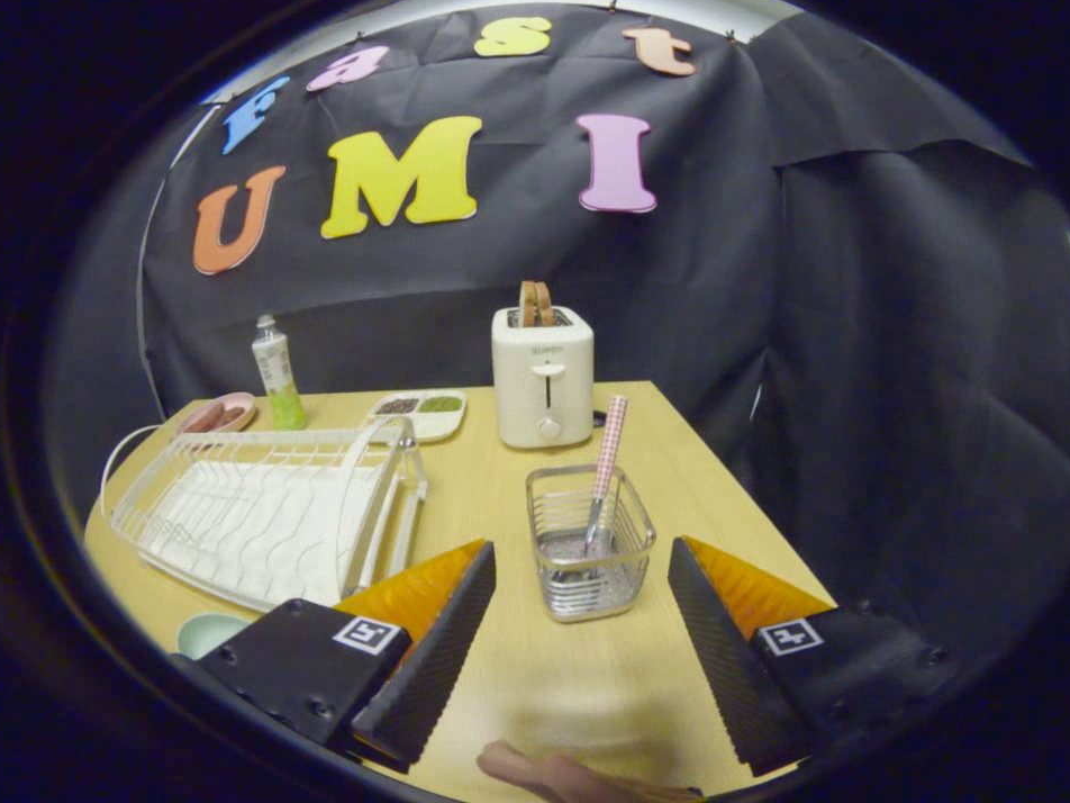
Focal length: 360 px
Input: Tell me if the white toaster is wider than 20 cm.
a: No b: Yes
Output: a
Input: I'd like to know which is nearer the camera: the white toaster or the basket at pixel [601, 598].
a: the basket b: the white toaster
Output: a
